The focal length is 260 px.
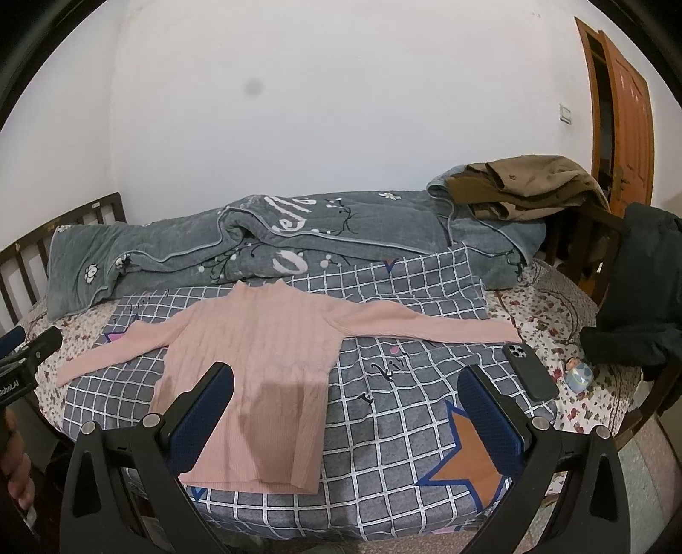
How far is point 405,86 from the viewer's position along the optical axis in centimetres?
78.6

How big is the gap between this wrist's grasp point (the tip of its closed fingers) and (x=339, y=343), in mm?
360

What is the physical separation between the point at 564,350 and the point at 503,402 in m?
0.53

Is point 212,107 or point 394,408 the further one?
point 212,107

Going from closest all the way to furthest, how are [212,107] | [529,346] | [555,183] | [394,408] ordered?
1. [394,408]
2. [529,346]
3. [555,183]
4. [212,107]

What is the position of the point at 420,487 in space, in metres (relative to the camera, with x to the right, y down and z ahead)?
(0.096, 0.254, 0.258)

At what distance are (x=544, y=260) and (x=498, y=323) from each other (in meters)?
0.45

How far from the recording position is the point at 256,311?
58.1 centimetres

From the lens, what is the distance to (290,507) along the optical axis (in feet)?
0.81

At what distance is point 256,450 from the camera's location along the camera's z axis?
0.29 meters

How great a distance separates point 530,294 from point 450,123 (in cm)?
73.6

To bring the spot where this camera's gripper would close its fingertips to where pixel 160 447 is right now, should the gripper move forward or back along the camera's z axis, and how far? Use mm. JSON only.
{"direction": "back", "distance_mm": 76}

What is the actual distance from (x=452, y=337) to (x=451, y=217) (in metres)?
0.36

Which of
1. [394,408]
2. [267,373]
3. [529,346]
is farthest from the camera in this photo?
[529,346]

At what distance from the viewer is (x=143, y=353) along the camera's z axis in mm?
431

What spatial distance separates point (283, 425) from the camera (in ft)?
1.07

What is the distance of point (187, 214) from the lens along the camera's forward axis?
101.9 cm

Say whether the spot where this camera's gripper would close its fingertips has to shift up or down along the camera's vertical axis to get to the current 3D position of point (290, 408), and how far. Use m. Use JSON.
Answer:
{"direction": "down", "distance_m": 0.133}

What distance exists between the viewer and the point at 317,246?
0.70m

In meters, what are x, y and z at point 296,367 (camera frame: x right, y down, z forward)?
(-0.083, 0.128, 0.421)

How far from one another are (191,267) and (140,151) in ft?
2.70

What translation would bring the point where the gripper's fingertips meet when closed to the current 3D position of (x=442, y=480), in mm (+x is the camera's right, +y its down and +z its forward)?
(126, 213, 132)

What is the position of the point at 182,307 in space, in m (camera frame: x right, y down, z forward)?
(-0.423, 0.045, 0.586)

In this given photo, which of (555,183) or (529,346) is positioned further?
(555,183)

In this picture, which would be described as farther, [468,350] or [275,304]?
[275,304]

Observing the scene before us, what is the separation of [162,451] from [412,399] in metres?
0.35

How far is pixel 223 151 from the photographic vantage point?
899mm
